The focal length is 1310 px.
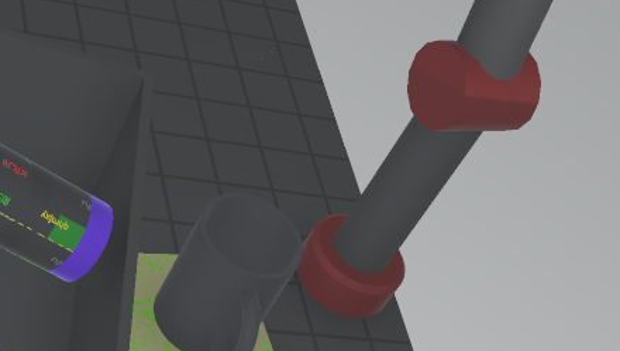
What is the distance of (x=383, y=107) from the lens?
2579mm

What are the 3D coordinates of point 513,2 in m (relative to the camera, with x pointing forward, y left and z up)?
(0.766, -0.117, 0.100)

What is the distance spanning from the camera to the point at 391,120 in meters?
2.56

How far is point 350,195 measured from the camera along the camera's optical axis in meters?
1.01

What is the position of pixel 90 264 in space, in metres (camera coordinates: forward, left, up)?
(0.703, 0.119, -0.048)

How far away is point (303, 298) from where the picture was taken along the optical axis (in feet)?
2.99

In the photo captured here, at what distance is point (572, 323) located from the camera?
236.4 centimetres

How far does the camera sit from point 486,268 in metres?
2.37

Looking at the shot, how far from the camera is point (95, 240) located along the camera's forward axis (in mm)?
701

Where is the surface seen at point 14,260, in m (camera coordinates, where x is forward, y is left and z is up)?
(0.819, 0.187, -0.054)

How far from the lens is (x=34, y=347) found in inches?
30.66

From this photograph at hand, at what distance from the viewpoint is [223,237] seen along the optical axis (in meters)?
0.85
